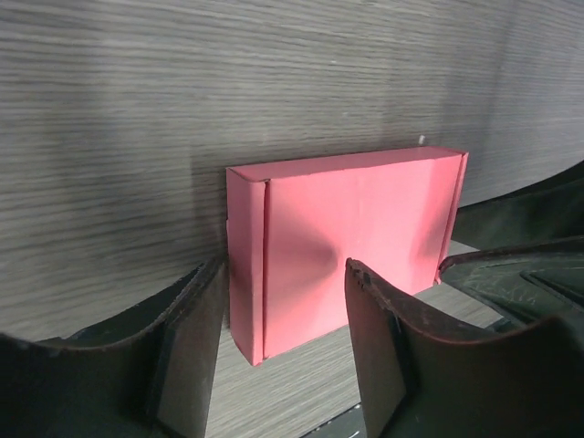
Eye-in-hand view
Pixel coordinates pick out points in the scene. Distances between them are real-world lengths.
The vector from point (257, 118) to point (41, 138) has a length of 2.8 inches.
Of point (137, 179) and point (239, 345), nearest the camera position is point (137, 179).
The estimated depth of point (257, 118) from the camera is 5.6 inches.
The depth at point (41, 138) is 4.1 inches.
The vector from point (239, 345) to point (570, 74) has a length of 12.6 inches.
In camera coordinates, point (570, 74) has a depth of 10.9 inches.
